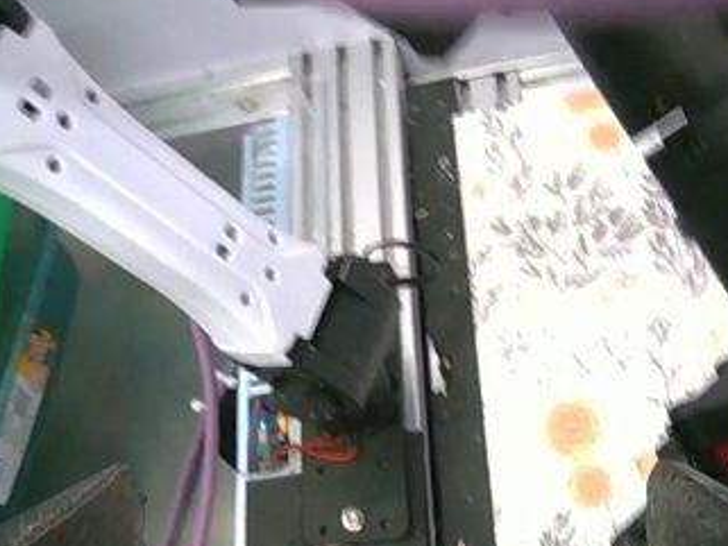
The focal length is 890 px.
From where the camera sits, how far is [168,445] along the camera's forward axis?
0.622 metres

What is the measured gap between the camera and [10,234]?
0.595m

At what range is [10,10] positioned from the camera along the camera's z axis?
0.351 meters

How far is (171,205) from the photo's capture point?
1.325ft

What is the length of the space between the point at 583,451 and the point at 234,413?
0.242m

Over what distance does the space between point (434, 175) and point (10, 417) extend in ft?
1.135

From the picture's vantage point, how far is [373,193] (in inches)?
26.57

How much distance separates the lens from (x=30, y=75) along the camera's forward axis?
35.9 cm

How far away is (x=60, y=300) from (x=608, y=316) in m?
0.392

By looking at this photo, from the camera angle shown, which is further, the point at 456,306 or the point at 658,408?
the point at 456,306

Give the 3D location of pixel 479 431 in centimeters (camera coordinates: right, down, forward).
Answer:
(7.6, 10.4, 57.2)

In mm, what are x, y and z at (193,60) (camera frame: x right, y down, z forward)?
(-140, -174, 763)

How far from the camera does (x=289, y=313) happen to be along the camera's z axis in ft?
1.468

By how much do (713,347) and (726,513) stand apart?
47.7 cm

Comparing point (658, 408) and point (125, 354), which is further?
point (125, 354)

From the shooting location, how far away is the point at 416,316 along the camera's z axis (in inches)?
24.31

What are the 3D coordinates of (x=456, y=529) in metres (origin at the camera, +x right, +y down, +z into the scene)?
(0.059, 0.163, 0.549)

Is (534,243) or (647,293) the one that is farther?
(534,243)

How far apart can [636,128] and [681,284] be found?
1.403 ft

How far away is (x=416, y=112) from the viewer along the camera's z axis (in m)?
0.713

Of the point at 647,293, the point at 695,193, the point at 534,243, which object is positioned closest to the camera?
the point at 695,193

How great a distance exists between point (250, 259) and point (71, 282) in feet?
0.979

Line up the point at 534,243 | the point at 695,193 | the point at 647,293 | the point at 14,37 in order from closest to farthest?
1. the point at 695,193
2. the point at 14,37
3. the point at 647,293
4. the point at 534,243
